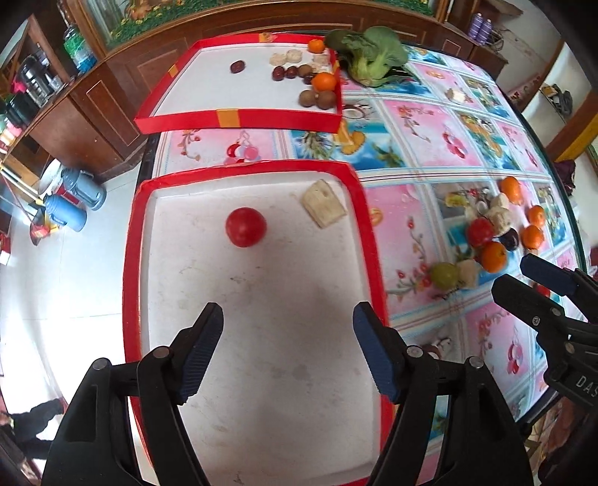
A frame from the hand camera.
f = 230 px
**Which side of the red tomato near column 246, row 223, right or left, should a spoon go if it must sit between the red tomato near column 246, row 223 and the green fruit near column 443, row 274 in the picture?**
right

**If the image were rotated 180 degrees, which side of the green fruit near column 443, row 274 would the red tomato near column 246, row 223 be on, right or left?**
right

